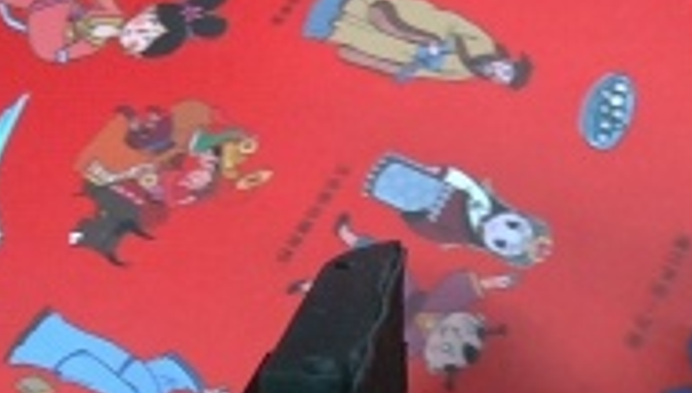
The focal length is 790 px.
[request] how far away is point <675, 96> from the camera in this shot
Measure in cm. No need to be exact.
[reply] Roughly 12 centimetres from the viewpoint.
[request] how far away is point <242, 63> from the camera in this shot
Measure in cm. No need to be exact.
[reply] Roughly 15 centimetres from the viewpoint.
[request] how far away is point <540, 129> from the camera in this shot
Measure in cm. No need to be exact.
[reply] Roughly 13 centimetres from the viewpoint.
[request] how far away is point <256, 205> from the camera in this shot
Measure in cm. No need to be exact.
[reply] Roughly 14 centimetres from the viewpoint.
